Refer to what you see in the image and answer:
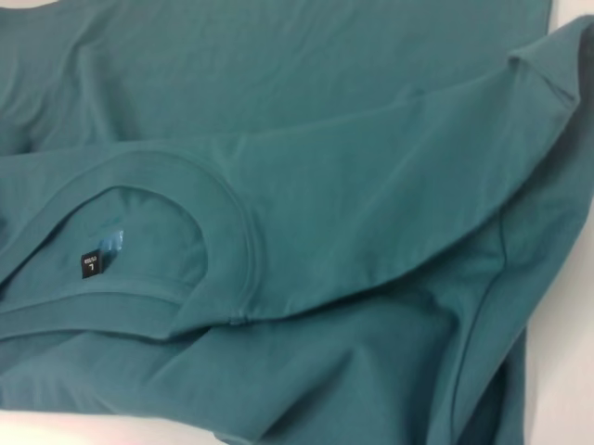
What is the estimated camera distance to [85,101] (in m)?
0.453

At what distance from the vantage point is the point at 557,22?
32.8 centimetres

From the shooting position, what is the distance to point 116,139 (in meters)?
0.407

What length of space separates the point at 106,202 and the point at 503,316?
25.1cm

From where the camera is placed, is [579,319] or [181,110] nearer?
[579,319]

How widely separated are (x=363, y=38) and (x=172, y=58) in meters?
0.159

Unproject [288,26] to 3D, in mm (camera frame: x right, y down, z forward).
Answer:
(-10, -148, 421)

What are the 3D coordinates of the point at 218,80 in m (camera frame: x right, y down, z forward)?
(-0.061, -0.106, 0.410)

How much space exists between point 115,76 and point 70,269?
18.9cm

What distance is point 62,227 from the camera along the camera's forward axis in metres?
0.368

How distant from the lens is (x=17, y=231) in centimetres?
37.8

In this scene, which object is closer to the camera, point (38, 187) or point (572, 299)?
point (572, 299)

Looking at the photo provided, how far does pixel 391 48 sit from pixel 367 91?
39mm

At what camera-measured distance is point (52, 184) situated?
389 mm

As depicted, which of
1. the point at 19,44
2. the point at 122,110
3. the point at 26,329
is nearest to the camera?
the point at 26,329

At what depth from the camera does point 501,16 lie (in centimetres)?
34.8

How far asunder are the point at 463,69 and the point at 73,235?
259mm

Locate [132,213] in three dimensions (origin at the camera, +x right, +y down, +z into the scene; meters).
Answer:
(-0.105, -0.007, 0.349)

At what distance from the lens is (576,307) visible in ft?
0.749

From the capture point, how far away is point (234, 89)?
0.396 m

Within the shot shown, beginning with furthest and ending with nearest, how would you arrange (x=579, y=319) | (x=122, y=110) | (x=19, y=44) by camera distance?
(x=19, y=44) → (x=122, y=110) → (x=579, y=319)

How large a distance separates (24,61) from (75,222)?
0.831 ft
